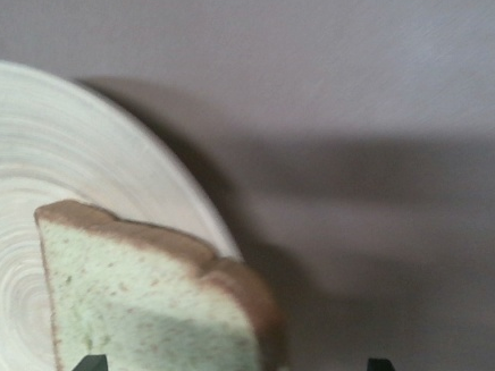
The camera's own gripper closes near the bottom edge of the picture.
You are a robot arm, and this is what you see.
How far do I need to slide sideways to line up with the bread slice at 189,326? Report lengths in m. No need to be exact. Left 0.02 m
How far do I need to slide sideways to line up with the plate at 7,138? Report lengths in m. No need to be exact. Left 0.12 m
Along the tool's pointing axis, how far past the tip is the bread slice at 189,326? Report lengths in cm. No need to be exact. 2 cm
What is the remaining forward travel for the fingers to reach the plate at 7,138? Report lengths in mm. 65 mm
